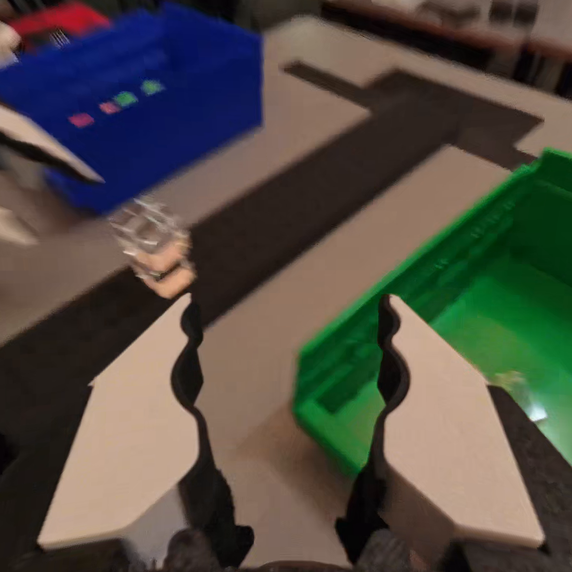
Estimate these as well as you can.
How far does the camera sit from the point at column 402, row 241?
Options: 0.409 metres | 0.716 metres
0.409 metres

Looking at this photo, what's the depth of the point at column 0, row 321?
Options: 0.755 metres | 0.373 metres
0.373 metres

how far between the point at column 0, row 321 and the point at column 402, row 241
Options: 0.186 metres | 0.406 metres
0.406 metres

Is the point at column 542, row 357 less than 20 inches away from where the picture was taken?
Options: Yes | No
Yes

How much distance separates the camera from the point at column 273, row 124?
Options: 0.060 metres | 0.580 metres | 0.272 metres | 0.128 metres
0.580 metres

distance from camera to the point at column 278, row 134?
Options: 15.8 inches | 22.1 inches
22.1 inches

